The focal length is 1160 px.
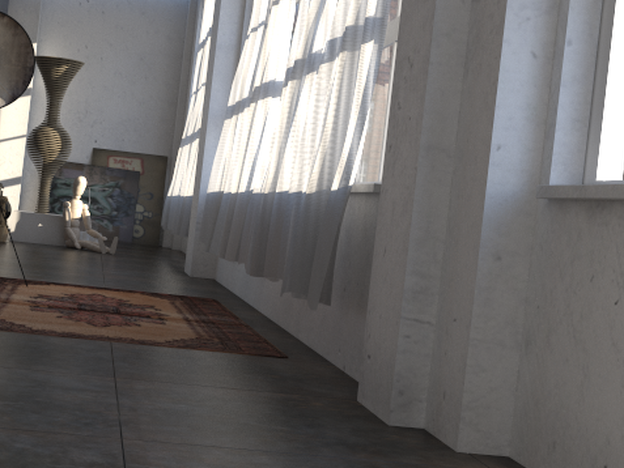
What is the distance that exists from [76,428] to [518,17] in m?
1.87

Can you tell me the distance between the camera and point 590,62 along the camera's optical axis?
12.0ft

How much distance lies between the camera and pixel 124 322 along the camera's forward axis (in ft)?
20.6

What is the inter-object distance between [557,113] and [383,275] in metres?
1.00

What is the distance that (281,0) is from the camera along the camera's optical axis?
8221 mm

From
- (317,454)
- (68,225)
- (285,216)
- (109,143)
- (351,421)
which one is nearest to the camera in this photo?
(317,454)

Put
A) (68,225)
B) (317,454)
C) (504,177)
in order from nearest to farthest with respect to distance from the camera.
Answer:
(317,454) < (504,177) < (68,225)

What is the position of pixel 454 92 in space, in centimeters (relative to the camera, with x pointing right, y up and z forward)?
(49, 49, 406)

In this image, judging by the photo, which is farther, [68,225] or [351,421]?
[68,225]

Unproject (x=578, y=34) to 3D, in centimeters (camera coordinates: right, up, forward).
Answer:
(83, 62, 366)

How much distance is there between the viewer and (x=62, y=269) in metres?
9.88

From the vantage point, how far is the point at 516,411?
147 inches

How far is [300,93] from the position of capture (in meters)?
6.54

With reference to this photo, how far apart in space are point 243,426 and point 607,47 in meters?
1.63

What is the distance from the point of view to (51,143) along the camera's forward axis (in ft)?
46.2

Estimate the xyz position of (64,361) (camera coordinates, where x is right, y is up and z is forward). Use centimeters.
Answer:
(-99, -51, 462)

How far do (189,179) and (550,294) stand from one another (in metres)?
9.79

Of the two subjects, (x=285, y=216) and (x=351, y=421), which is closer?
(x=351, y=421)

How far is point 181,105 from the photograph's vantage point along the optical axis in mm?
17358

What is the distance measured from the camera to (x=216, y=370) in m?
4.88

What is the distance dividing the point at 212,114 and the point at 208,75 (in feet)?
2.04

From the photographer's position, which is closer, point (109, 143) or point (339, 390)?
point (339, 390)

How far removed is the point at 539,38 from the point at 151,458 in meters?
1.79
